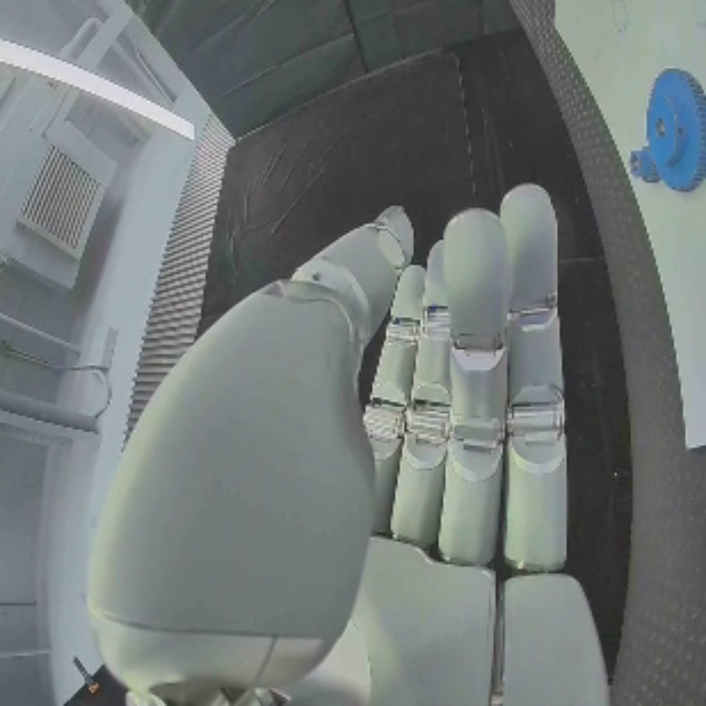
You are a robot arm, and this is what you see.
Question: How far from the camera would you say the spot at pixel (266, 247) is (metres)? Number only.
Answer: 1.035

Question: Given the spot at pixel (314, 30) and the spot at pixel (547, 106), return the one farther from the camera.
Answer: spot at pixel (314, 30)

Question: what is distance of the spot at pixel (94, 273) to the camera
I need it in metres. Number only.
Answer: 1.599

Question: the spot at pixel (492, 154) or the spot at pixel (174, 227) nearer to camera
Answer: spot at pixel (492, 154)

Question: Find the distance between the spot at pixel (314, 30) and the spot at pixel (94, 273). I need it in metres. Number only.
Answer: 1.822

Question: From where this photo was taken, how far away is the spot at pixel (522, 55) (metres)? Number only.
Answer: 0.767

Question: I'd like to know the distance between the spot at pixel (266, 247) and the spot at pixel (492, 154). I need it in metres. Number only.
Answer: 0.765

